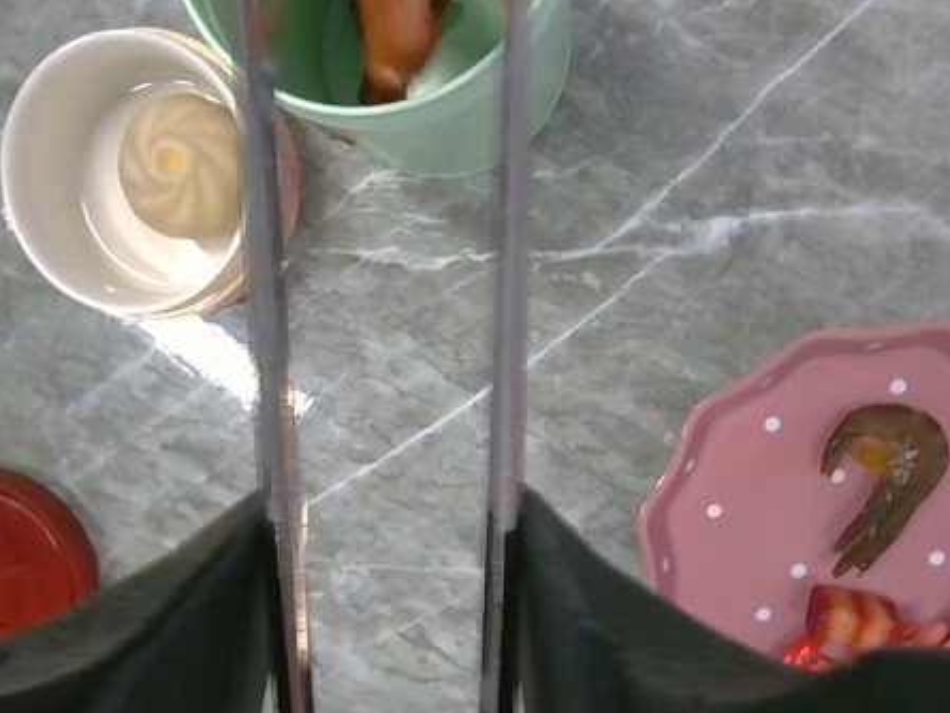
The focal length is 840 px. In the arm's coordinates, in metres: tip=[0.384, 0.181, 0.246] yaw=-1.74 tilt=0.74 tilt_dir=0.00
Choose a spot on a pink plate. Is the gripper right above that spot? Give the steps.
Pink plate: pixel (741, 519)
Where the gripper would land: (499, 369)
Error right in the image ≈ 0.106 m
Error up in the image ≈ -0.063 m
Image right, in the arm's axes = (cos(yaw), sin(yaw)) = (cos(-1.74), sin(-1.74)) = (-0.168, -0.986)
Image up, in the arm's axes = (-sin(yaw), cos(yaw)) = (0.986, -0.168)
Move = error right * image right + error up * image up = 0.106 * (-0.168, -0.986) + (-0.063) * (0.986, -0.168) = (-0.080, -0.094) m
Goal = tip + move = (0.384, 0.181) + (-0.080, -0.094) = (0.304, 0.087) m
Length of the move = sqrt((-0.080)^2 + (-0.094)^2) = 0.123 m
Lined up (within 0.02 m)? 0.123 >= 0.02, so no
